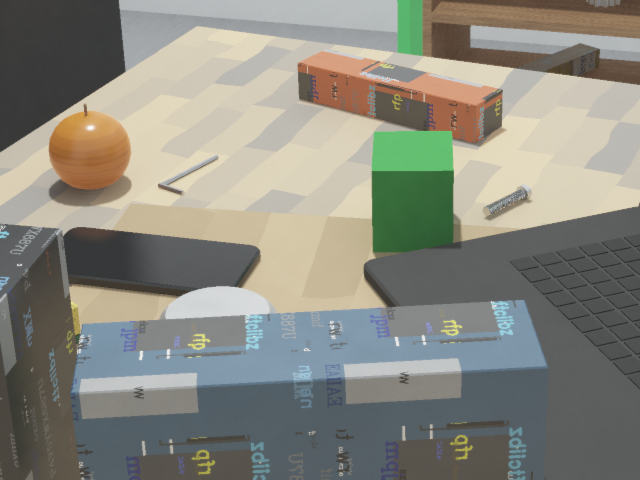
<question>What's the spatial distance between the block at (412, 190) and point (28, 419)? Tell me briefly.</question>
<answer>distance from the block at (412, 190) to point (28, 419) is roughly 16.6 inches</answer>
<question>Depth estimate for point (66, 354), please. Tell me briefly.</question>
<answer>In camera coordinates, point (66, 354) has a depth of 33.8 inches.</answer>
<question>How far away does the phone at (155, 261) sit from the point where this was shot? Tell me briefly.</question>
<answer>From the viewpoint of this photo, the phone at (155, 261) is 45.4 inches away.</answer>
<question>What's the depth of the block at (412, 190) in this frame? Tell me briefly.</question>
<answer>The distance from the camera to the block at (412, 190) is 45.1 inches.</answer>
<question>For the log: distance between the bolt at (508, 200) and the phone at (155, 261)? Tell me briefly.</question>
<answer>The distance separating the bolt at (508, 200) and the phone at (155, 261) is roughly 11.3 inches.</answer>
